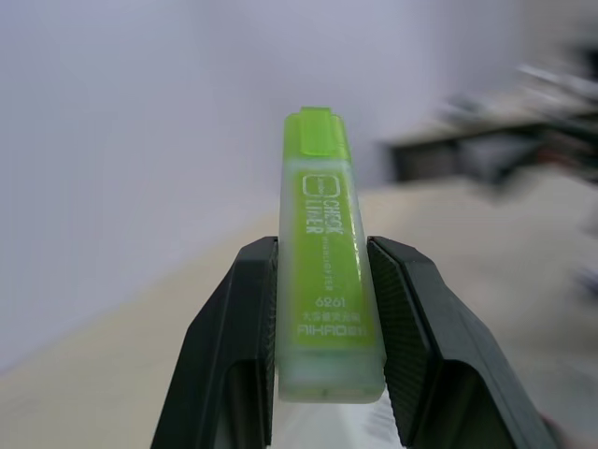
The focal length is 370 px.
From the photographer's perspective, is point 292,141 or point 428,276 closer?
point 428,276

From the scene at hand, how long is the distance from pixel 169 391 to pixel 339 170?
3.02 inches

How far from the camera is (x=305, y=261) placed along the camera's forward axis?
0.09 meters

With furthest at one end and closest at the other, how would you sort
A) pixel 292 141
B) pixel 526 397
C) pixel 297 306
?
pixel 292 141 > pixel 297 306 > pixel 526 397

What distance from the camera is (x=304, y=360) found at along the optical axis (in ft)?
0.24

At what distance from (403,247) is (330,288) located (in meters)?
0.02

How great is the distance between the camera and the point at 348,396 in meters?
0.07

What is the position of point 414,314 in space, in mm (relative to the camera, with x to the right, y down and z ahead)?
(20, 15, 64)

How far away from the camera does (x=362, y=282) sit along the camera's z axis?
0.08 m

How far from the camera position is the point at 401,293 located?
6.9cm

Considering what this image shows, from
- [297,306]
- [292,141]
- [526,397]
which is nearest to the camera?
[526,397]

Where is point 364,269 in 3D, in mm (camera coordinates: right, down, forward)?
(15, 10, 86)

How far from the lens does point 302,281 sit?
0.274ft

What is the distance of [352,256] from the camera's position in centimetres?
8.9

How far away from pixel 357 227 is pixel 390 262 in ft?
0.07

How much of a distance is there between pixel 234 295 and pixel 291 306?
1.6 cm

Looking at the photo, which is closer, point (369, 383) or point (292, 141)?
point (369, 383)

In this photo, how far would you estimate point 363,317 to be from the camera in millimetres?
78

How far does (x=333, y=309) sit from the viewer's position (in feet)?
0.26

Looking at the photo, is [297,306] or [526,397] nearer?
[526,397]

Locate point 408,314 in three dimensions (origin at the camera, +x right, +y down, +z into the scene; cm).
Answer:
(1.9, 1.6, 6.5)

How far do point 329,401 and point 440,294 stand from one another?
0.03m

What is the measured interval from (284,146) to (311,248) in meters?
0.05
